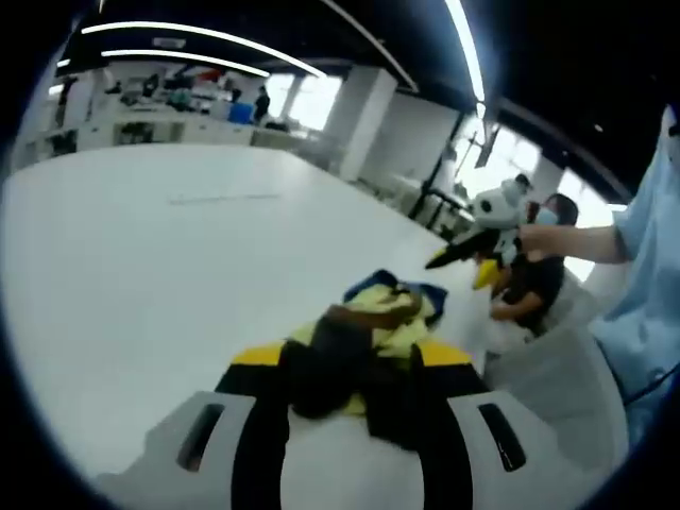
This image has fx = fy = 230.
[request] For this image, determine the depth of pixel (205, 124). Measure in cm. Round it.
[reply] Estimated at 163 cm.
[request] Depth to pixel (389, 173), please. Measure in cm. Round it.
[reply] It's roughly 463 cm from the lens.
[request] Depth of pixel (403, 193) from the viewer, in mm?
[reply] 2389 mm.
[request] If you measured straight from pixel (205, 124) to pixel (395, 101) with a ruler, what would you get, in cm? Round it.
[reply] I get 414 cm.
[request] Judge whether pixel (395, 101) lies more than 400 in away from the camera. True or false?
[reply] False.
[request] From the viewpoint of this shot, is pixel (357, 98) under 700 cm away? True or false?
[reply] True.
